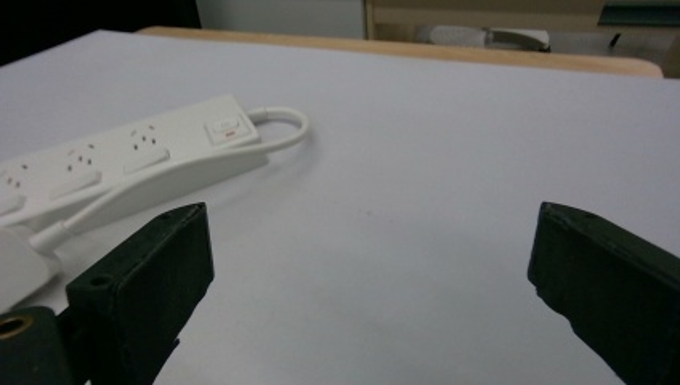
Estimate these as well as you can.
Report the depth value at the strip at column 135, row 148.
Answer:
Roughly 25.0 cm from the viewpoint.
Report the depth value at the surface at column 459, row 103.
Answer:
Roughly 29.6 cm from the viewpoint.
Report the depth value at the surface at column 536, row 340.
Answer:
Roughly 14.3 cm from the viewpoint.
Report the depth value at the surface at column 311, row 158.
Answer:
Roughly 25.9 cm from the viewpoint.
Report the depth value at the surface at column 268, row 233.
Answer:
Roughly 20.6 cm from the viewpoint.
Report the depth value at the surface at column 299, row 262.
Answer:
Roughly 18.7 cm from the viewpoint.
